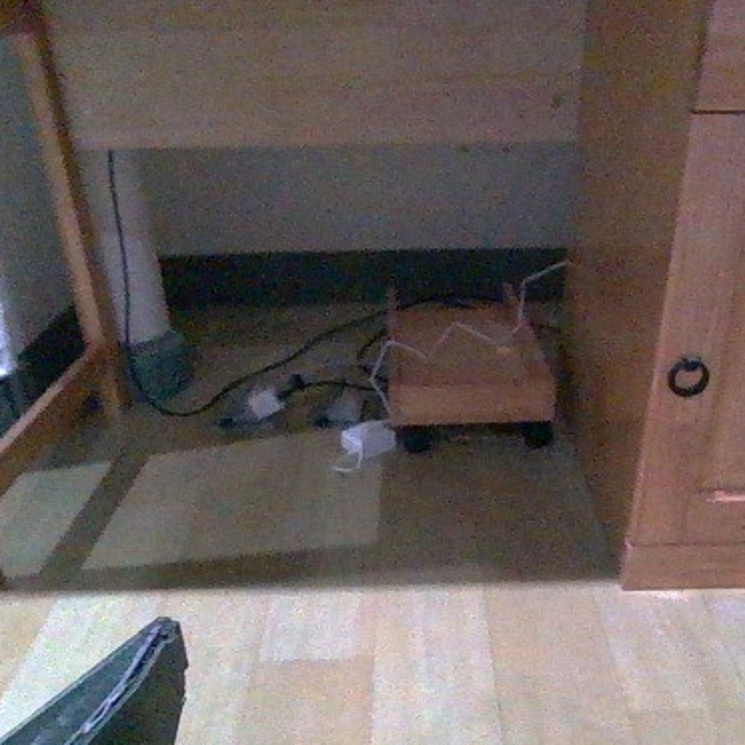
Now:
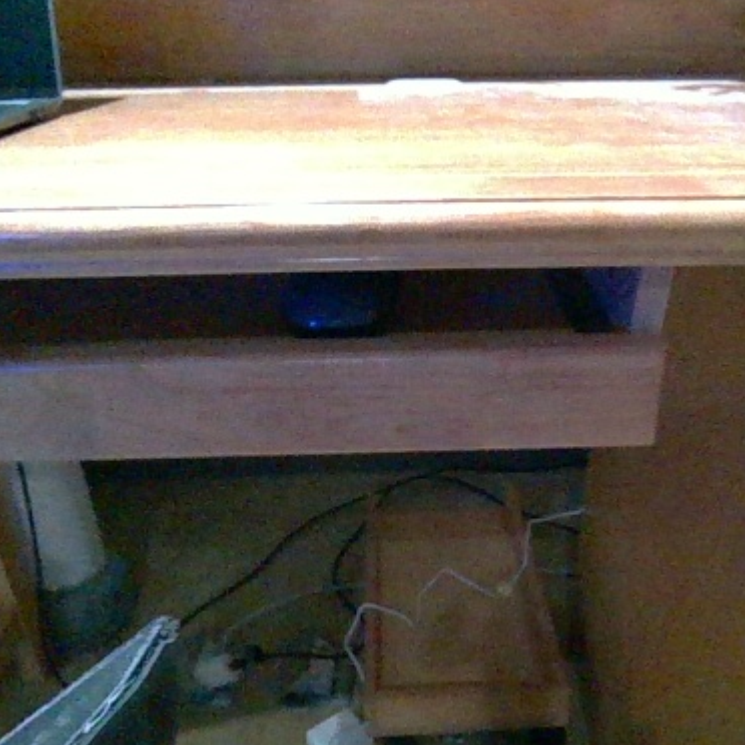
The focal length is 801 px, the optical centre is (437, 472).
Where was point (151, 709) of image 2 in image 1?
on the gripper
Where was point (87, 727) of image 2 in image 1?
on the gripper
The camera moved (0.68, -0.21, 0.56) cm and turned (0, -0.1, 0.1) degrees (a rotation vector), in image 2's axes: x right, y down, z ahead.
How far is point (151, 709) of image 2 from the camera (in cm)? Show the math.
Same point in image 1: it moves with the camera, so can't triangulate
Depth by eye ≈ 8.9 cm
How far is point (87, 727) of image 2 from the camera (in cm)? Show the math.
Same point in image 1: it moves with the camera, so can't triangulate
Depth by eye ≈ 7.7 cm
